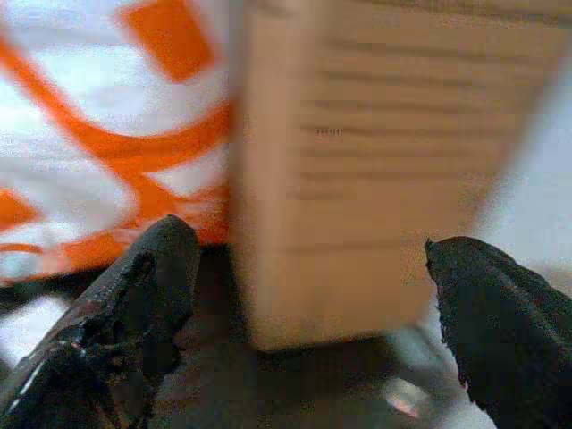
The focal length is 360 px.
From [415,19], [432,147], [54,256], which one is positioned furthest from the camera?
[54,256]

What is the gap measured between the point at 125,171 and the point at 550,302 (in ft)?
0.997

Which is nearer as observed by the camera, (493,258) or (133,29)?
(493,258)

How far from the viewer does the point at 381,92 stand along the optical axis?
19.3cm

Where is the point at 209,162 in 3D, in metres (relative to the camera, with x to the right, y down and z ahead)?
(-0.071, -0.045, 0.336)

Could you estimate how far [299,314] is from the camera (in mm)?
301

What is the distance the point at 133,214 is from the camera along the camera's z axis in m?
0.329

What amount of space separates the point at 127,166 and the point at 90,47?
0.093m

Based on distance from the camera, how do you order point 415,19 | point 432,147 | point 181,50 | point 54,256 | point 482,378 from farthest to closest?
point 54,256, point 181,50, point 432,147, point 415,19, point 482,378

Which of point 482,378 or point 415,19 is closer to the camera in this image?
point 482,378

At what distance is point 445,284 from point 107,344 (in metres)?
0.077

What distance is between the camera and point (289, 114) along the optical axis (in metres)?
0.194

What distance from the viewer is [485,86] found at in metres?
0.205

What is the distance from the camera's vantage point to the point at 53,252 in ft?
1.077

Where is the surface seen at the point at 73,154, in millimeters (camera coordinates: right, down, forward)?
(-167, -44, 283)

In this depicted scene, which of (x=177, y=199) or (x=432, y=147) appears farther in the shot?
(x=177, y=199)

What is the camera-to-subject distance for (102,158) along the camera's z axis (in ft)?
0.956

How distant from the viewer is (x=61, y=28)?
23.7 cm

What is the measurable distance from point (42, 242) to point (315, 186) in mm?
258

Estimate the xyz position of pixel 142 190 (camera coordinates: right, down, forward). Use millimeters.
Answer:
(-126, -17, 318)

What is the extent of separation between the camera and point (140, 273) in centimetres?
7.2

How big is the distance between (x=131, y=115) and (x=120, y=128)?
1.4 cm

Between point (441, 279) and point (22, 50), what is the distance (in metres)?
0.289
